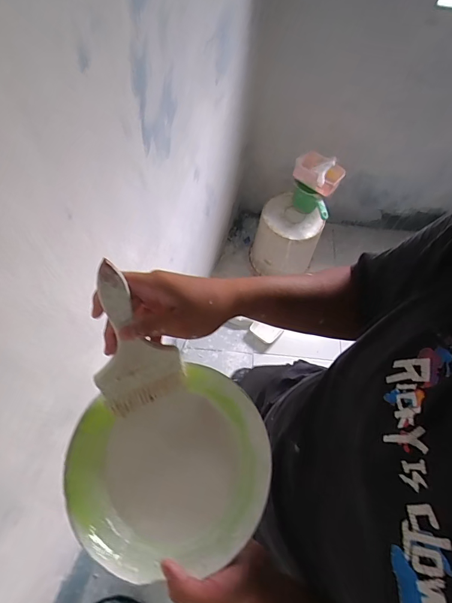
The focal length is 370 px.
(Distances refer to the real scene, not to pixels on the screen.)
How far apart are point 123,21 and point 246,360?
54.51 inches

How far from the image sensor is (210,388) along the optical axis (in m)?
0.44

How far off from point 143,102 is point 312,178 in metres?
1.09

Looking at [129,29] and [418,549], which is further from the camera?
[129,29]

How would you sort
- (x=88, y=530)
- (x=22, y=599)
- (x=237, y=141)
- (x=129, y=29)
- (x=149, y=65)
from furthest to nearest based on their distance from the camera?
(x=237, y=141) > (x=22, y=599) > (x=149, y=65) > (x=129, y=29) > (x=88, y=530)

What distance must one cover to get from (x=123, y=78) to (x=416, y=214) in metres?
2.01

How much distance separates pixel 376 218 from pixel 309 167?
0.77m

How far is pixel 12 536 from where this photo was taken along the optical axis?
0.62 metres

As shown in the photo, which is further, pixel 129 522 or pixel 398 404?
pixel 129 522

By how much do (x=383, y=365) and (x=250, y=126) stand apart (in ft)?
4.39

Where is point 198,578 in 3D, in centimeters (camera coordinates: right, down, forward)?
(-2.6, 26.2, 34.5)

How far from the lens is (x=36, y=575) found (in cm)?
76.6

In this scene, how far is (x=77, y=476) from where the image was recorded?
1.259 ft

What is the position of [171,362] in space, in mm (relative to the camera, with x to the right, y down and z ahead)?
(-63, 71, 420)

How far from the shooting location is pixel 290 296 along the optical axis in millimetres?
422

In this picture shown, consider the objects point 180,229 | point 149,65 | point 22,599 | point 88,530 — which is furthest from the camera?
point 180,229

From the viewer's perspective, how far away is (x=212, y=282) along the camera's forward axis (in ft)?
1.30

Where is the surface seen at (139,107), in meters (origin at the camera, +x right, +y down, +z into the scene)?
(-0.137, -0.306, 0.576)

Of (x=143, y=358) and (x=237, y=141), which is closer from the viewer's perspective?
(x=143, y=358)

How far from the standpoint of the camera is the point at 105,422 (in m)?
0.43

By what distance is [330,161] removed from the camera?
1.50m

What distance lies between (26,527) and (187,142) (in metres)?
0.89

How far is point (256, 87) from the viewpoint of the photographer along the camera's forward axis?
3.814 ft
